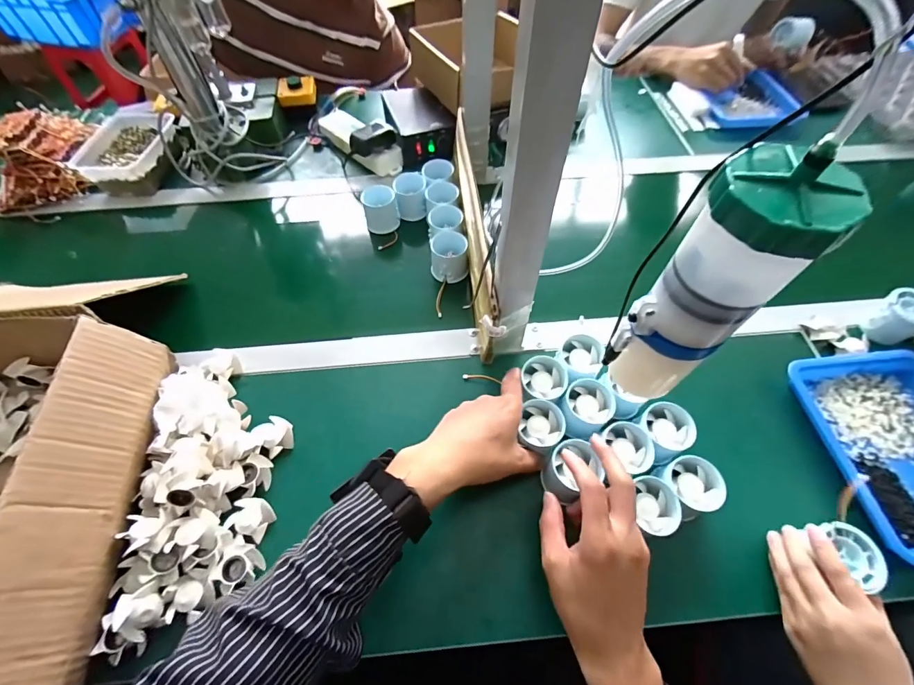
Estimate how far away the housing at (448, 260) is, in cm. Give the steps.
Edge pixels: (448, 229), (448, 283)
True size ~ 7.7 cm
Apparent size = 283 - 229 = 54 px
Focal length ~ 400 px
Distance = focal length * true size / apparent size = 400 * 7.7 / 54 = 57.0 cm
